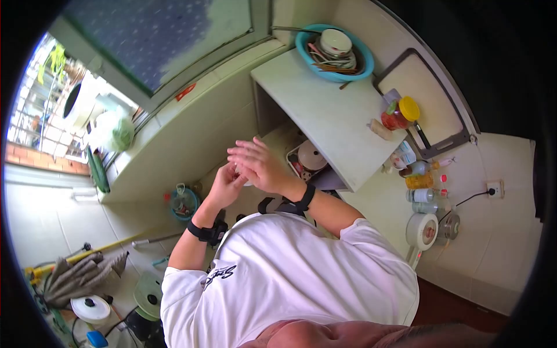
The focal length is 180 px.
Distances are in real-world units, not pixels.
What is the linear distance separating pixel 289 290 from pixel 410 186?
81.2cm

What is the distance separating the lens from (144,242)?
0.648 meters

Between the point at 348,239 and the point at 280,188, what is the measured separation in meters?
0.188

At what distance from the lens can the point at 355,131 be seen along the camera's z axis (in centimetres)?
58.4

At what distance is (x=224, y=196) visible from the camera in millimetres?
373

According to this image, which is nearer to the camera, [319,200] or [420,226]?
[319,200]

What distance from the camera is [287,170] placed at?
1357 mm

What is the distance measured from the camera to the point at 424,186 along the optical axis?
59.9 centimetres

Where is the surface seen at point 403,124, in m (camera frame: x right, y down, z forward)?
(0.468, -0.192, 0.506)

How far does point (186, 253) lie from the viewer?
13.08 inches

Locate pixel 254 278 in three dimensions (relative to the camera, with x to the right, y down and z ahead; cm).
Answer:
(-3.4, 16.6, 25.6)

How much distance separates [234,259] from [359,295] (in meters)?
0.244

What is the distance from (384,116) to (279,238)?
59.7 centimetres

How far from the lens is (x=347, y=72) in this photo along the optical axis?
53.9cm

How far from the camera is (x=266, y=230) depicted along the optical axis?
38.6cm

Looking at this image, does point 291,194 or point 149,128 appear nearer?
point 291,194

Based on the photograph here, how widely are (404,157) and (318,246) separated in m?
0.621

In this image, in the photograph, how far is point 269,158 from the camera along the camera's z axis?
393 millimetres

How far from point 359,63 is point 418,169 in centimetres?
50.5

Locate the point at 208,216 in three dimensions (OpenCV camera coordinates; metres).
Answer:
(-0.149, 0.087, 0.372)
